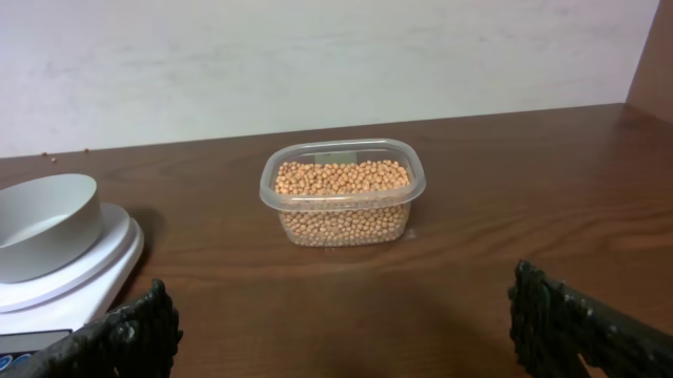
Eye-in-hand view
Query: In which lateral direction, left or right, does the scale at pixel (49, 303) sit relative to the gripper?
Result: My answer: left.
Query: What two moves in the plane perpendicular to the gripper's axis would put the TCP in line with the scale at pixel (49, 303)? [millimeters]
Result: Move 240 mm left and 138 mm down.
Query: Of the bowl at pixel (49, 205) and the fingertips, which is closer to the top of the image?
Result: The bowl at pixel (49, 205) is closer to the top edge than the fingertips.
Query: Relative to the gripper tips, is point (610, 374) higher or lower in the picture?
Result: In the picture, point (610, 374) appears lower than the gripper tips.
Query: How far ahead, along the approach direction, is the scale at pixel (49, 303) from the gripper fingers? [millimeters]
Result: 145 mm forward.
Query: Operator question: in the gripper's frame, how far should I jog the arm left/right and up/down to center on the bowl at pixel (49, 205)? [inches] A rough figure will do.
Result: You'd move 12 in left and 4 in down.
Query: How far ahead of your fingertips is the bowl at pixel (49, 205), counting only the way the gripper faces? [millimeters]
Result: Around 240 mm forward.
